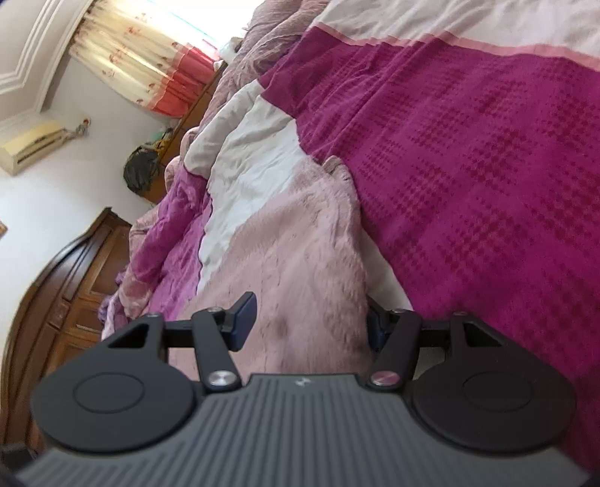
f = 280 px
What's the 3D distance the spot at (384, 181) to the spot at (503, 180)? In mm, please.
Roughly 90mm.
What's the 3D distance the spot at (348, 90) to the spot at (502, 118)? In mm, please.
Roughly 213mm.
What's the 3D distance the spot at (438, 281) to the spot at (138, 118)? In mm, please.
Roughly 2992mm.
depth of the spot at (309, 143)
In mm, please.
Roughly 326mm.
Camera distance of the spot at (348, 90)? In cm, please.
Roughly 29.7cm.
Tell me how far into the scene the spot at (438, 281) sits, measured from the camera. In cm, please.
Roughly 12.1cm.
